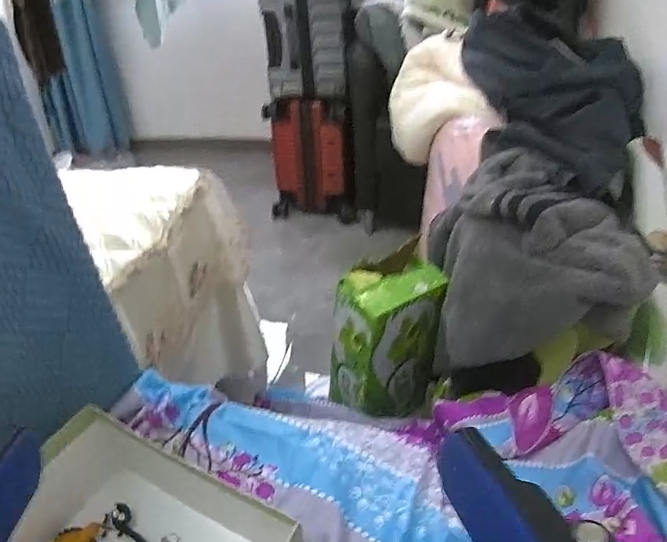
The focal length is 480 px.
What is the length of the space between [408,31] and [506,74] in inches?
20.00

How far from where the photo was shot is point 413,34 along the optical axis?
122.0 cm

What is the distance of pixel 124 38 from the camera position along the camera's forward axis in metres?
2.011

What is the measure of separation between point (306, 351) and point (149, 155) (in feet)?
5.242

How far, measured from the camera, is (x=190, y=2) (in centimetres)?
186.7

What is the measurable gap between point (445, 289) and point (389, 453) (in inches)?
16.91

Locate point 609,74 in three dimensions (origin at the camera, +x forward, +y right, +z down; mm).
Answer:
(773, 556, -374)

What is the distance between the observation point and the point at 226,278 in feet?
2.719

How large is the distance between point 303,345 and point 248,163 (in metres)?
1.193

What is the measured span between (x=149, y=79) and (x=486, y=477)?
2.460 meters

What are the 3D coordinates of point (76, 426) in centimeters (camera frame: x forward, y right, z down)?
(38.7, -23.5, 14.7)

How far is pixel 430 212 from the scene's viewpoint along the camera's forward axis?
1.110 m

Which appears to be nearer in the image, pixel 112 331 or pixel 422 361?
pixel 112 331

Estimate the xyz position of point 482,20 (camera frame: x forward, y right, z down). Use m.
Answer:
(0.847, 0.320, -0.495)

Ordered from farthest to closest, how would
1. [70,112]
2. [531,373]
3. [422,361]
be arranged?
[70,112], [422,361], [531,373]

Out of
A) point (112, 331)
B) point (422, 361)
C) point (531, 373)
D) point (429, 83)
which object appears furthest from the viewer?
point (429, 83)

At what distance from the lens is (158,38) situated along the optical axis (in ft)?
4.721

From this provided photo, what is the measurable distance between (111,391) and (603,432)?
2.017 ft

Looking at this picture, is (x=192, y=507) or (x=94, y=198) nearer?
(x=192, y=507)

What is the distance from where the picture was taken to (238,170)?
2.083m

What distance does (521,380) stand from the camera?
69.3cm

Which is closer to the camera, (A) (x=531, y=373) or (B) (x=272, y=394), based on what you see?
(A) (x=531, y=373)

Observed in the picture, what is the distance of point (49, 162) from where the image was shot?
0.387 metres
